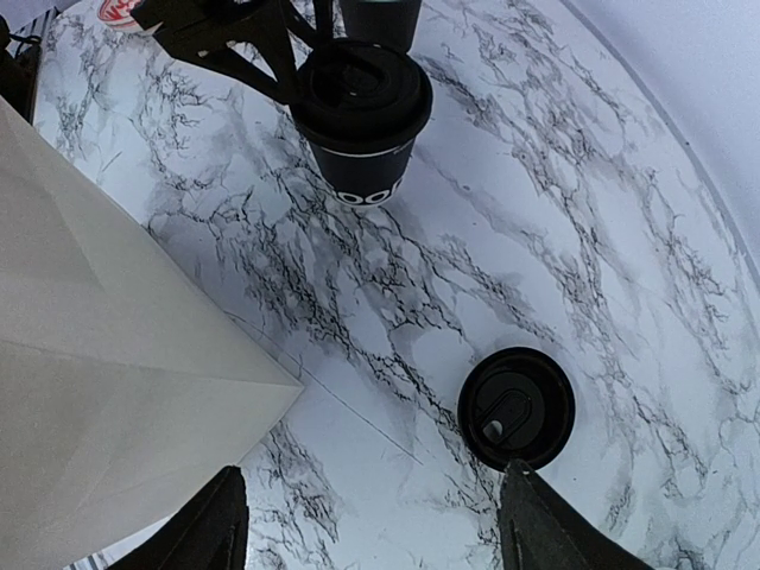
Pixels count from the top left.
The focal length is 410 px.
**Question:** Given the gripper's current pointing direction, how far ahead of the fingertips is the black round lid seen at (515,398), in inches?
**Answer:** Approximately 6.0 in.

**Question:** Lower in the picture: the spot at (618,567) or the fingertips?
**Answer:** The spot at (618,567).

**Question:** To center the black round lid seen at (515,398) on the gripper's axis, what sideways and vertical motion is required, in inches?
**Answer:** Right 4.2 in; down 4.4 in.

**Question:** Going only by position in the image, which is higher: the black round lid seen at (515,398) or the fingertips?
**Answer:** The black round lid seen at (515,398).

